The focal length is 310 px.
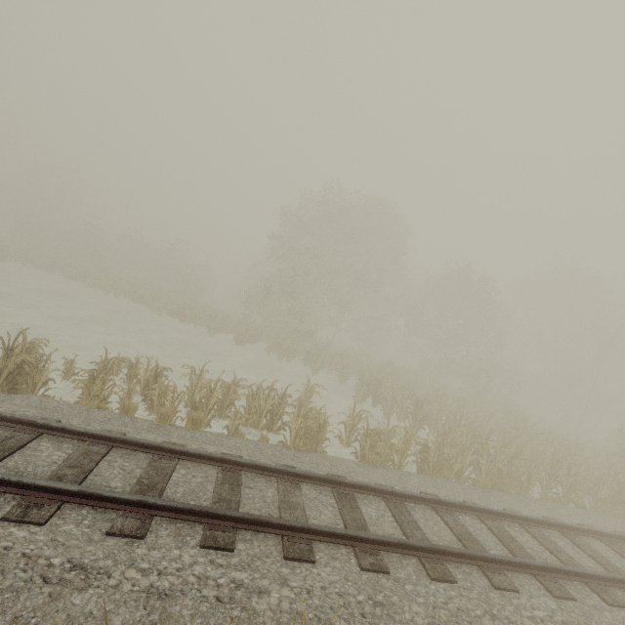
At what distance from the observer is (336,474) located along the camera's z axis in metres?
7.40

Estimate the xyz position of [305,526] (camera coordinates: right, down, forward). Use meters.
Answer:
(-0.12, 3.45, 5.03)

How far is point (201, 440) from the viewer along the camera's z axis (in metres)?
7.38

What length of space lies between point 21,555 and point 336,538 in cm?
417

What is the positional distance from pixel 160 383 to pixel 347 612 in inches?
280

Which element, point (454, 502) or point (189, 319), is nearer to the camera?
point (454, 502)

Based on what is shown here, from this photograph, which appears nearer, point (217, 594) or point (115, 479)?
point (217, 594)

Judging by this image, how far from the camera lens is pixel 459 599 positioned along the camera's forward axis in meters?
4.83

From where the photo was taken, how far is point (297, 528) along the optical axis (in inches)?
199

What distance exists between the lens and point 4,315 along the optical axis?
1528 cm

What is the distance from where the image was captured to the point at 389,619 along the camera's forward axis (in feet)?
14.0

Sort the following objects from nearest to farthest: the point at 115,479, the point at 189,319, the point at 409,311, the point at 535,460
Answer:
the point at 115,479
the point at 535,460
the point at 189,319
the point at 409,311

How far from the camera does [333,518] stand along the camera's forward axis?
5.80 metres

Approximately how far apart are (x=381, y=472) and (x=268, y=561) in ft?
15.9

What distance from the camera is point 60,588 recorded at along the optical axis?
3.49 m

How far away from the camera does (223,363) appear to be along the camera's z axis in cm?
1770

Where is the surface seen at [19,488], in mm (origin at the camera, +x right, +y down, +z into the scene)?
(-4050, 2433, 4312)

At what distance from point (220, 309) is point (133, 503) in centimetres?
3452

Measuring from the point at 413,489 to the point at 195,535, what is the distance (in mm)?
5435

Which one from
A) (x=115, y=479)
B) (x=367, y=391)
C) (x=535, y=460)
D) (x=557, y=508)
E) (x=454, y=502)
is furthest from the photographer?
(x=367, y=391)

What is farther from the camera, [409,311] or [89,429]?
[409,311]

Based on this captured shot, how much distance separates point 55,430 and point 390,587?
629cm
